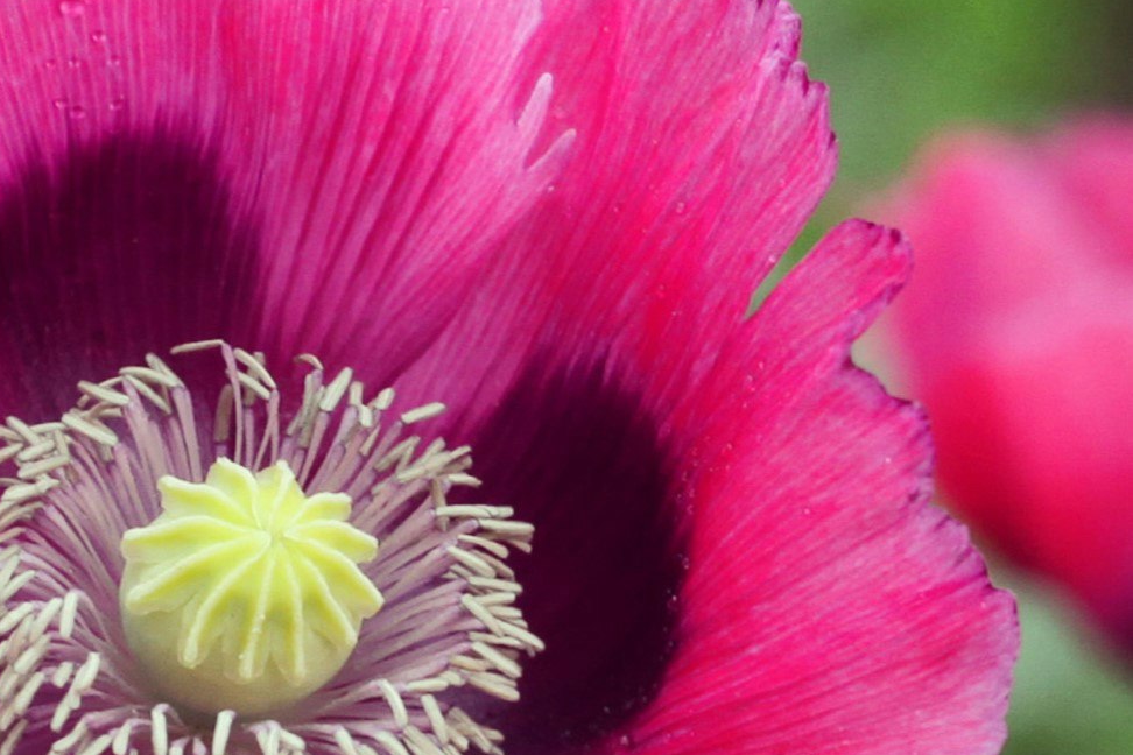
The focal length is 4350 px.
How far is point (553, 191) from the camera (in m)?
0.276
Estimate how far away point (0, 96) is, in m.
0.272
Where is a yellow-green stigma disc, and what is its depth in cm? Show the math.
Pixel: (245, 590)
Edges: (147, 669), (349, 507)
Size in the image = √((349 − 147)² + (669 − 507)²) = 259 px
Actual size ≈ 1.7 cm
Depth = focal length × actual size ÷ size in the image = 4350 × 1.7 ÷ 259 = 28.6 cm
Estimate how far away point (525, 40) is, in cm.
26.7
